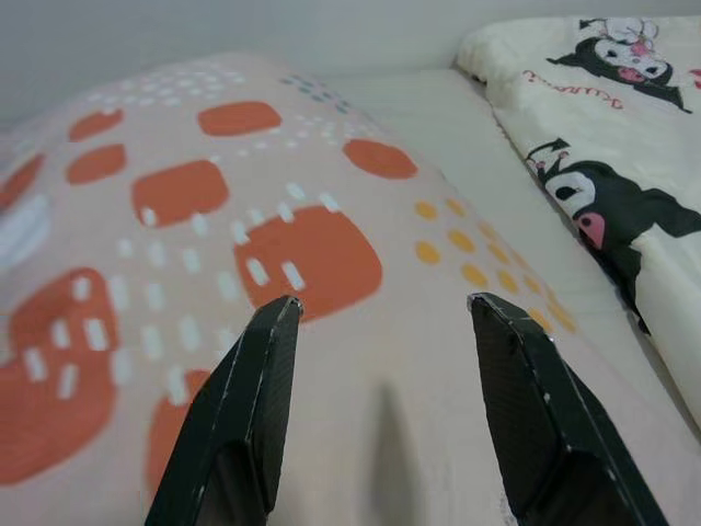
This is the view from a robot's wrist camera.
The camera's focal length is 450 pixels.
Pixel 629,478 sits 2.5 in from the camera.
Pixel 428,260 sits 8.9 in from the camera.
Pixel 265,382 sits 3.0 in from the camera.
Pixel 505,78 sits 27.5 in from the camera.
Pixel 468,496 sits 6.0 in from the camera.
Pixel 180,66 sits 16.5 in from the camera.
